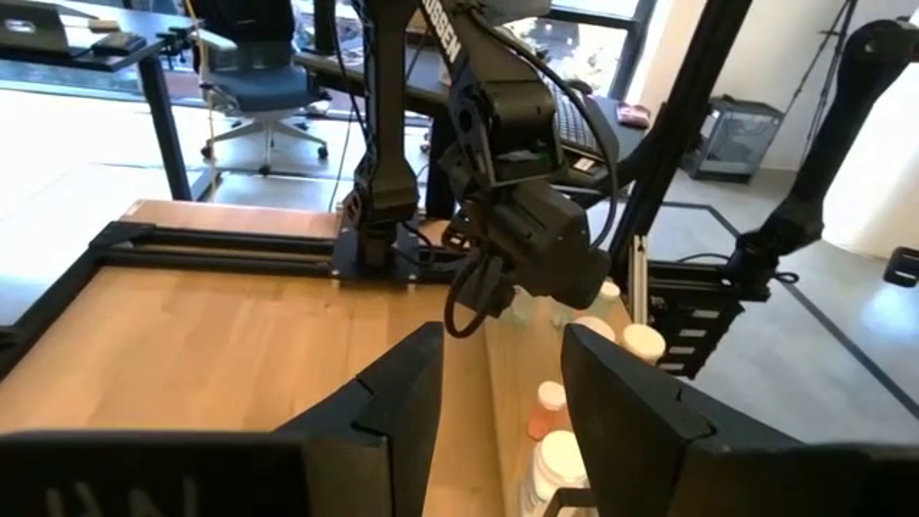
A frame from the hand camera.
**Question:** my fingertips and the white cap at x=642, y=339: how far apart?
**Answer:** Estimated at 42.8 cm.

**Question:** Right or left: which way to slide the gripper toward the white bottle at x=556, y=471?
**Answer:** Right, that's it.

**Question:** What's the approach-axis offset to the white bottle at x=556, y=471 from the fingertips?
**Answer:** 17.1 cm along the approach axis.

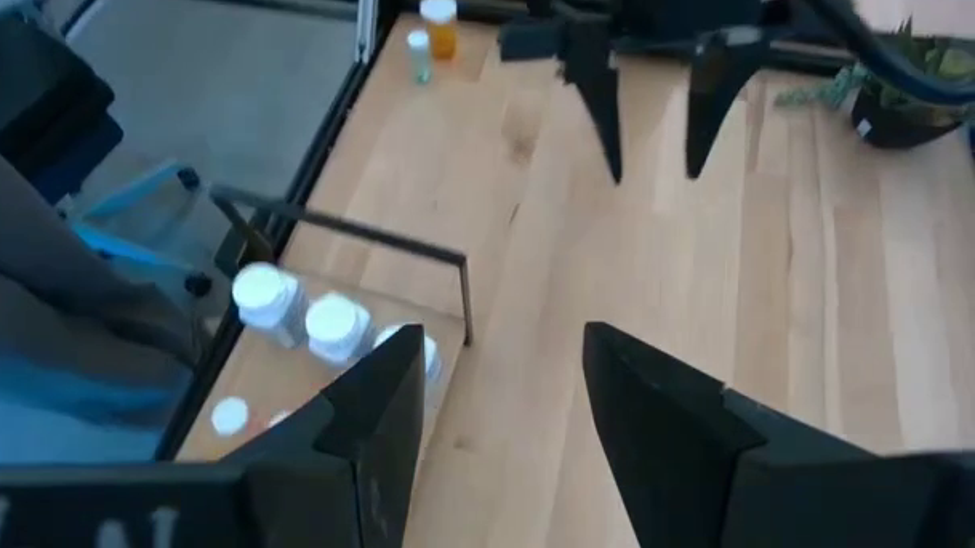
**Question:** my fingertips and the small bottle at x=268, y=295: how far apart?
**Answer:** Estimated at 34.0 cm.

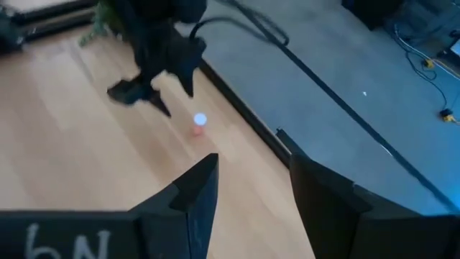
**Question:** my fingertips and the small bottle: how far apart?
**Answer:** Estimated at 37.7 cm.

